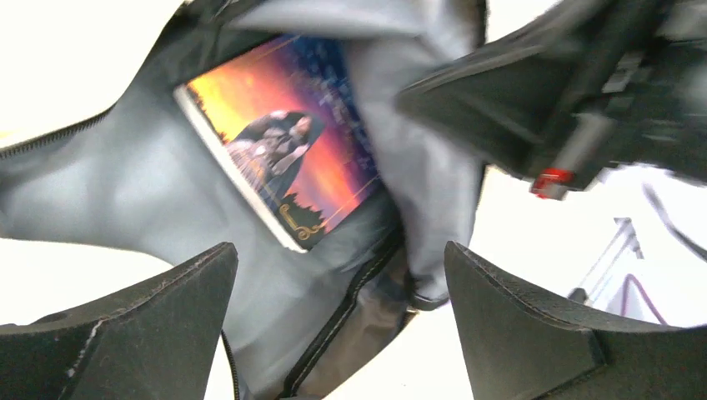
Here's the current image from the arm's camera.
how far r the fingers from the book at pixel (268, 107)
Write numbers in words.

Sixteen centimetres.

